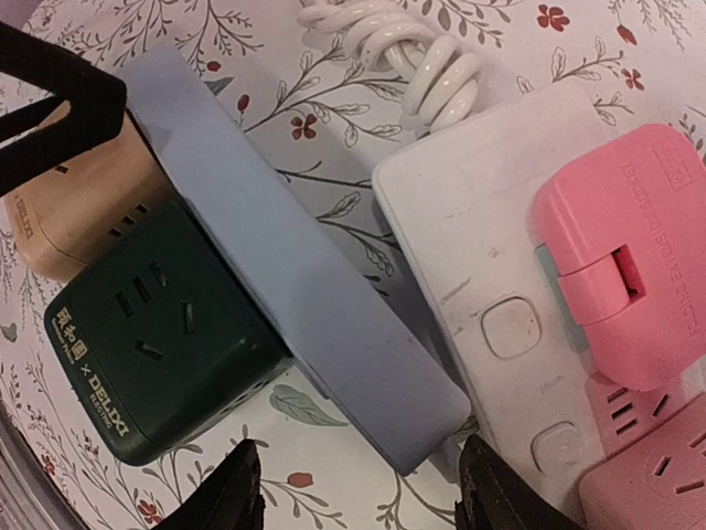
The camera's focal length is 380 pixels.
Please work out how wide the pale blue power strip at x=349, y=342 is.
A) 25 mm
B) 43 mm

A) 25 mm

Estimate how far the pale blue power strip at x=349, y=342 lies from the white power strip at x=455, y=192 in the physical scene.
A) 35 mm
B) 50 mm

B) 50 mm

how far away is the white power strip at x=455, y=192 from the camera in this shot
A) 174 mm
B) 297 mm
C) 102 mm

C) 102 mm

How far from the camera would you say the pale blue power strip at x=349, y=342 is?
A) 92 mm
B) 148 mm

A) 92 mm

